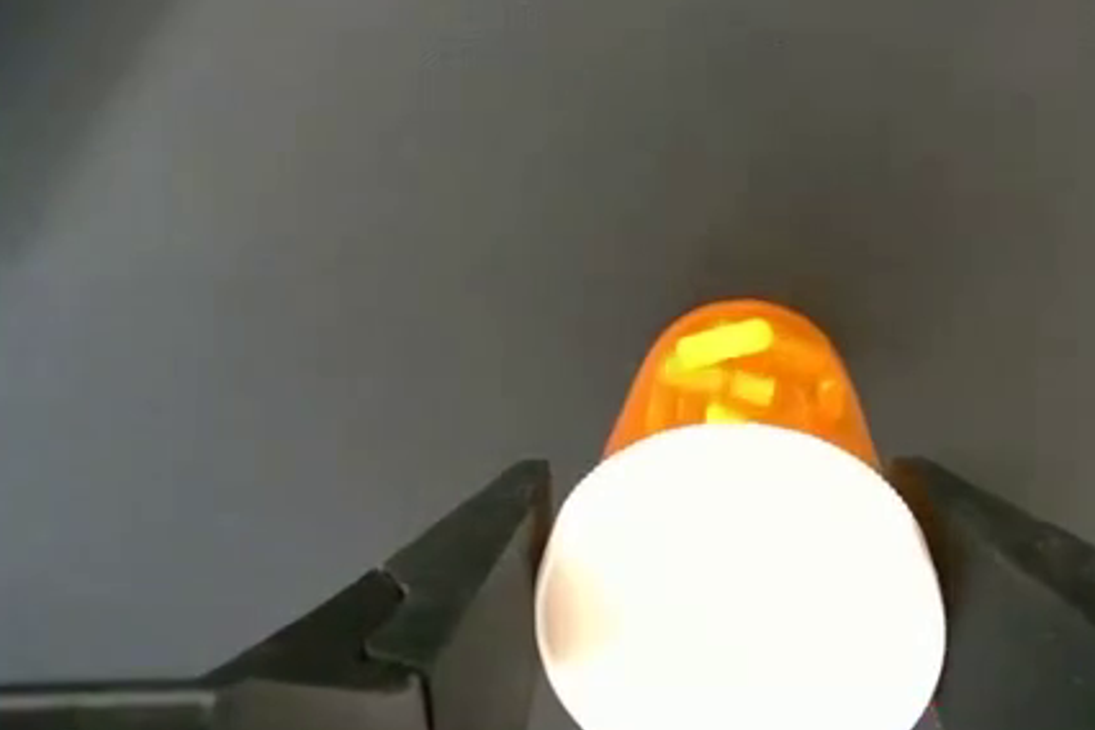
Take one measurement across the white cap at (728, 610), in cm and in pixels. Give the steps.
Actual size: about 4.1 cm
Edges: (535, 610), (942, 610)
Apparent size = 942 - 535 = 407 px
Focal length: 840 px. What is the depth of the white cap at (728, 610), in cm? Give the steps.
Depth = focal length * actual size / apparent size = 840 * 4.1 / 407 = 8.5 cm
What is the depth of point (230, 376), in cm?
17.6
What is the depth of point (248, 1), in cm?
14.8
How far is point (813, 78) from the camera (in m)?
0.142
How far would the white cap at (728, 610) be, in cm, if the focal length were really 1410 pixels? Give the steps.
Depth = focal length * actual size / apparent size = 1410 * 4.1 / 407 = 14.2 cm
